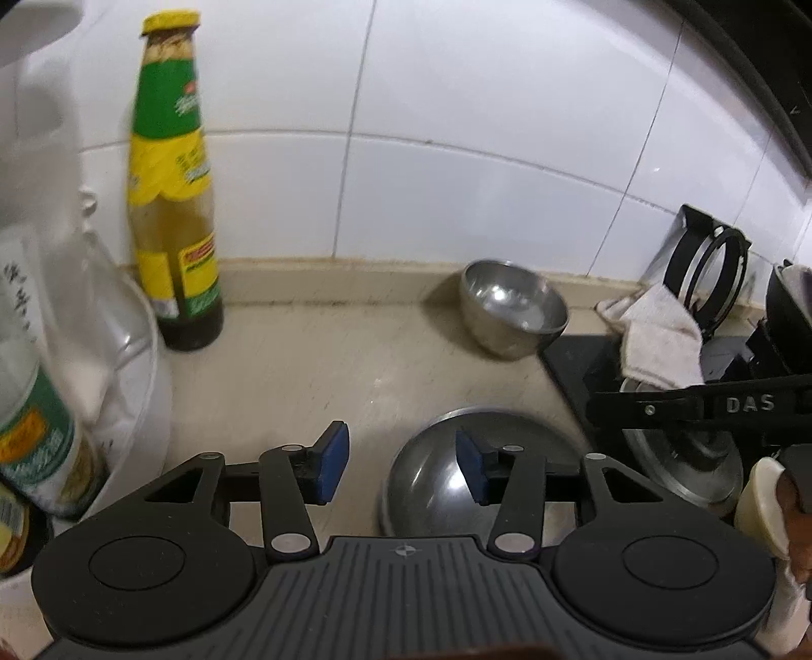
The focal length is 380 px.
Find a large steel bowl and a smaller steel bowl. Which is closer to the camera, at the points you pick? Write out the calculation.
Large steel bowl: at (447, 477), depth ≈ 24.1 cm
Smaller steel bowl: at (513, 307), depth ≈ 37.7 cm
Comparison: 24.1 < 37.7
Answer: large steel bowl
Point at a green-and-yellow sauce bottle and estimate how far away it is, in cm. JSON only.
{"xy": [173, 203], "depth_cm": 20.1}
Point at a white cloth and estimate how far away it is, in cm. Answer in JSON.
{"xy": [660, 335], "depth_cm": 41.0}
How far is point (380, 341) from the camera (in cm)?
34.8
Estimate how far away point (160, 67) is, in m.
0.145
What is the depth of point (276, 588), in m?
0.046
